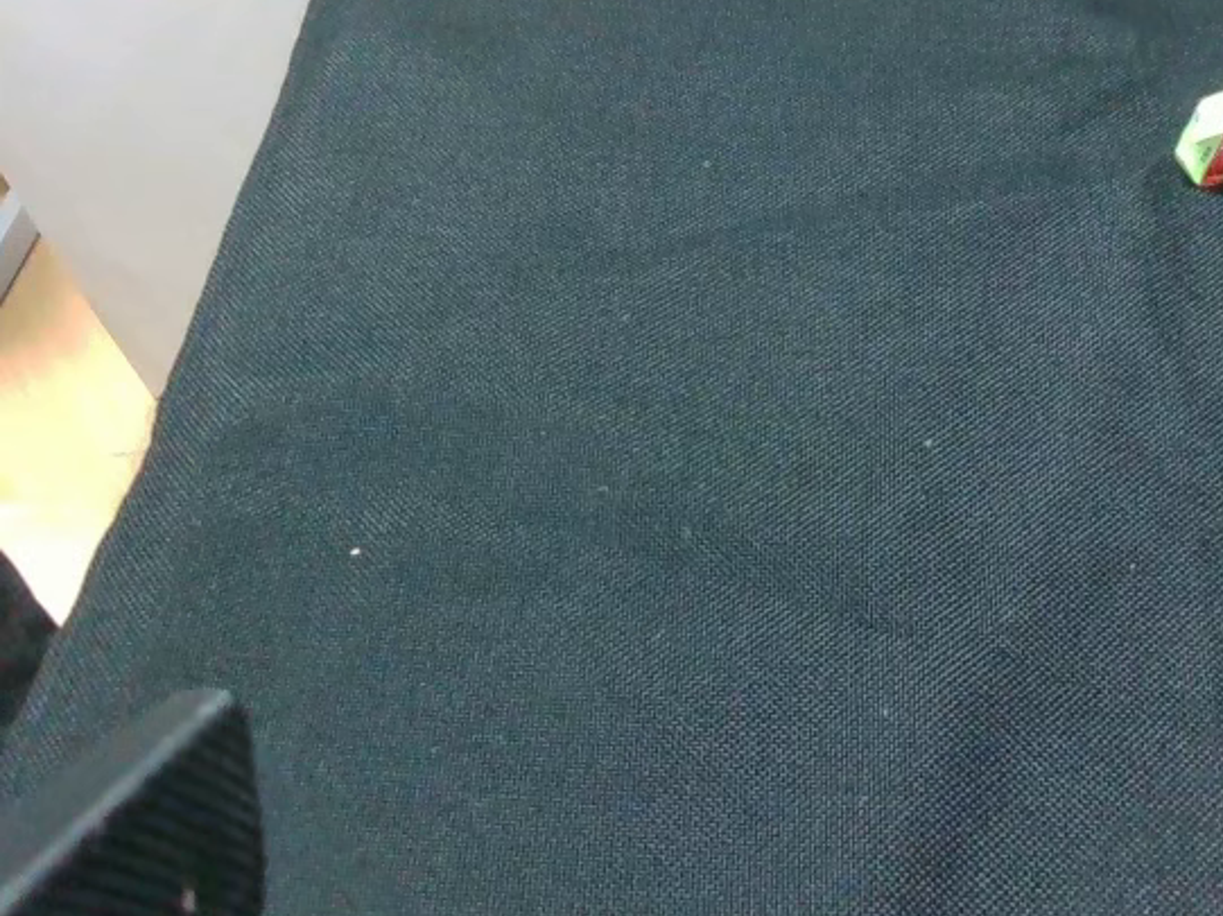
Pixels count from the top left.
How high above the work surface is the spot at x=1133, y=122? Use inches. 0.0 inches
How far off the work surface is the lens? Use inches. 14.1 inches
